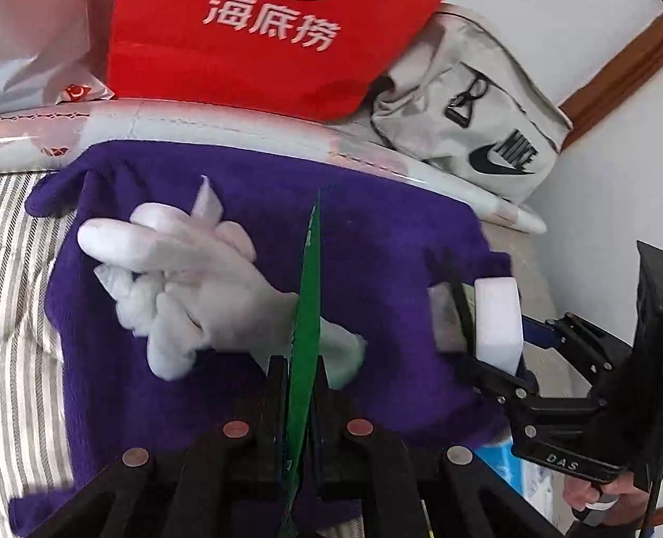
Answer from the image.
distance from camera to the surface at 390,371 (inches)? Maybe 8.3 in.
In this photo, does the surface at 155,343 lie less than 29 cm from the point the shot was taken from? yes
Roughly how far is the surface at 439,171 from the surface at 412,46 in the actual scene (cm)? Around 13.4 cm, point to point.
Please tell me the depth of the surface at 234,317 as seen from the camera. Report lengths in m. I'd say 0.119 m.
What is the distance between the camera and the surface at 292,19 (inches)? I'd say 6.9 in.
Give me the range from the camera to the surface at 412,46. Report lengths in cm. I'd estimate 26.3 cm.
